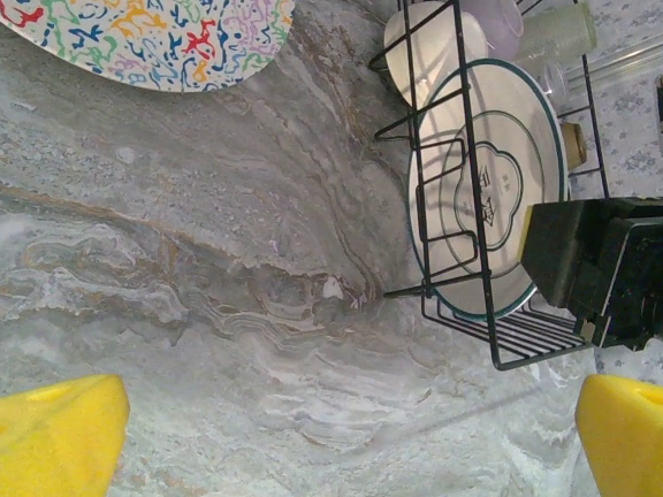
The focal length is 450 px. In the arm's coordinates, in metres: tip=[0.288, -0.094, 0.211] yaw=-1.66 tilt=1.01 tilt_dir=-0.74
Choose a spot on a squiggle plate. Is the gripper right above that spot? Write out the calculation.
Squiggle plate: pixel (159, 22)
Going straight down, the gripper lands at: (86, 380)
Error right in the image ~ 0.003 m
Error up in the image ~ 0.214 m
Image right, in the arm's axes = (cos(yaw), sin(yaw)) = (cos(-1.66), sin(-1.66)) = (-0.089, -0.996)
Image up, in the arm's axes = (-sin(yaw), cos(yaw)) = (0.996, -0.089)
Move = error right * image right + error up * image up = 0.003 * (-0.089, -0.996) + 0.214 * (0.996, -0.089) = (0.213, -0.022) m
New position = tip + move = (0.288, -0.094) + (0.213, -0.022) = (0.501, -0.116) m
Distance to move = sqrt(0.213**2 + (-0.022)**2) = 0.214 m
Lined up (within 0.02 m)? 0.214 >= 0.02, so no
